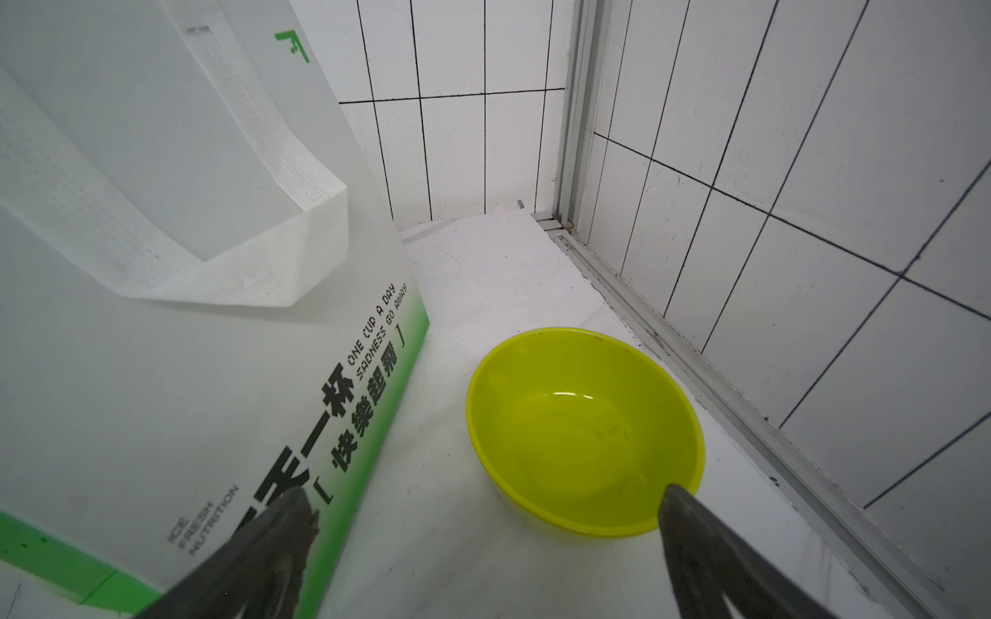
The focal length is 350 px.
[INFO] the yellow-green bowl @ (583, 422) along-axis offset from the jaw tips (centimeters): 10.3
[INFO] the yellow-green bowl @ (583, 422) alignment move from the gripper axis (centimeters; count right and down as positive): 6.2, 6.8
